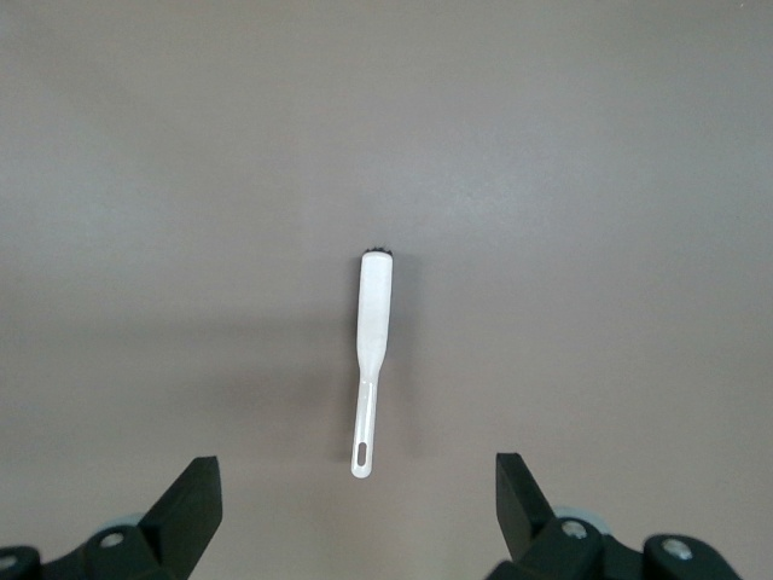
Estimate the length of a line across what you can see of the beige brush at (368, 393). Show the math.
True size: about 27.7 cm
Edges: (364, 478), (377, 250)
Apparent size = sqrt((377 - 364)^2 + (478 - 250)^2) = 228 px
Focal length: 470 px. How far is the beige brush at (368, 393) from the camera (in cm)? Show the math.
Distance = focal length * true size / apparent size = 470 * 27.7 / 228 = 57.1 cm
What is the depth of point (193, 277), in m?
0.628
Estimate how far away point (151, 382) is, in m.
0.640
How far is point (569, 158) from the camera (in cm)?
61.0
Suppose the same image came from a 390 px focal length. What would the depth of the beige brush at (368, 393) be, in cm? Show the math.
Distance = focal length * true size / apparent size = 390 * 27.7 / 228 = 47.4 cm
